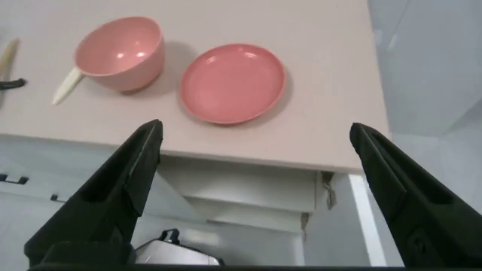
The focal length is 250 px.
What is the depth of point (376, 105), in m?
0.36
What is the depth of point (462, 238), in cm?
6.4
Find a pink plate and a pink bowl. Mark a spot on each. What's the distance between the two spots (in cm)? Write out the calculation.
Pink plate: at (233, 77), depth ≈ 41.5 cm
Pink bowl: at (121, 51), depth ≈ 45.1 cm
Offset across the image ≈ 21.4 cm
Depth offset = 45.1 - 41.5 = 3.6 cm
Distance = sqrt(offset across the image^2 + depth offset^2) = sqrt(21.4^2 + 3.6^2) = 21.7 cm
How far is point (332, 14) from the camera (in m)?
0.48
